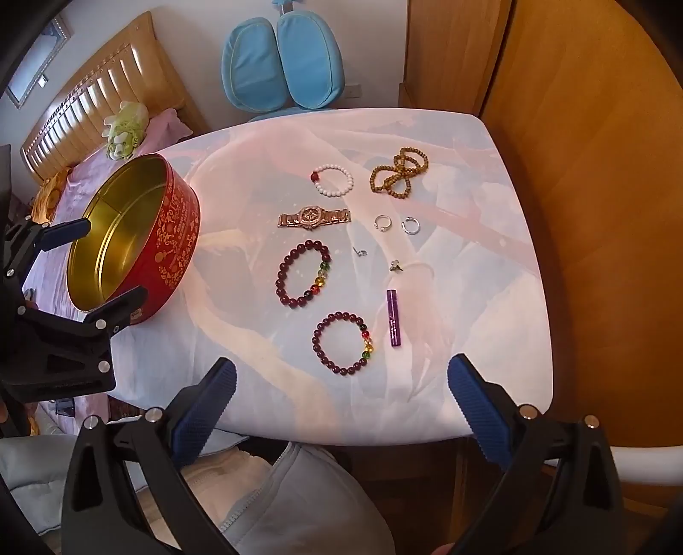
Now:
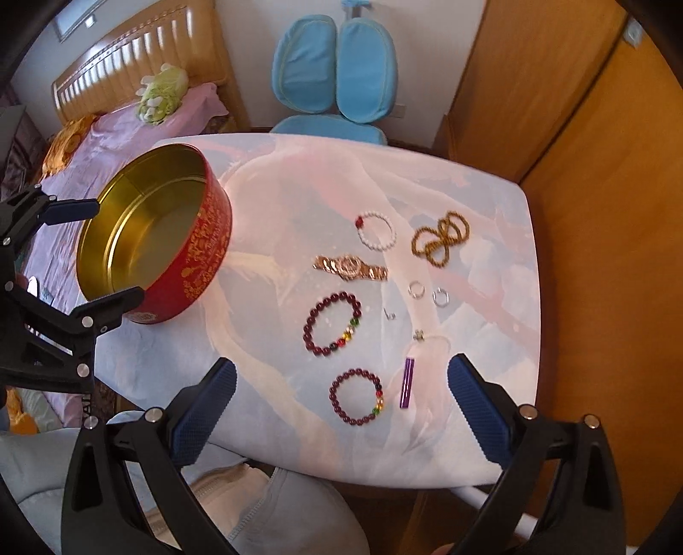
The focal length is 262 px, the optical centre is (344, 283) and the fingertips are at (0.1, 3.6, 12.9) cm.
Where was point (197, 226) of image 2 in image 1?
[162, 211]
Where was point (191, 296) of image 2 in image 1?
[169, 282]
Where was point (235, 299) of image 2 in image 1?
[210, 275]
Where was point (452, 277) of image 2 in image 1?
[418, 205]
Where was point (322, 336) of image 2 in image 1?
[295, 287]
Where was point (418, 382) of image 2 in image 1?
[406, 316]
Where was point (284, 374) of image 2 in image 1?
[264, 335]
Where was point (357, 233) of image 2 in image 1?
[314, 186]
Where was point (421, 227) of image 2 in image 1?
[377, 167]
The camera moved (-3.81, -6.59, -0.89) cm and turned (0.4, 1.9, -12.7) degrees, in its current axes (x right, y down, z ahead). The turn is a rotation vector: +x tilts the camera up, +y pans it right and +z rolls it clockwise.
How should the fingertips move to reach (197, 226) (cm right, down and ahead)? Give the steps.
Same point in image 1: (162, 211)
Lens distortion: too large to triangulate
Estimated depth ≈ 24.6 cm
Right of the camera ≈ -16.0 cm
Down from the camera ≈ -6.2 cm
From the fingertips = (right, down, depth) − fingertips = (-16.0, -6.2, 24.6) − (0.1, 3.6, 12.9) = (-16.1, -9.8, 11.7) cm
Between the fingers? no
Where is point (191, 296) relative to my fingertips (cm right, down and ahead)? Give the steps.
Same point in image 1: (169, 282)
Lens distortion: too large to triangulate
Estimated depth ≈ 28.7 cm
Right of the camera ≈ -19.2 cm
Down from the camera ≈ 1.5 cm
From the fingertips = (right, down, depth) − fingertips = (-19.2, 1.5, 28.7) − (0.1, 3.6, 12.9) = (-19.3, -2.1, 15.8) cm
Between the fingers? no
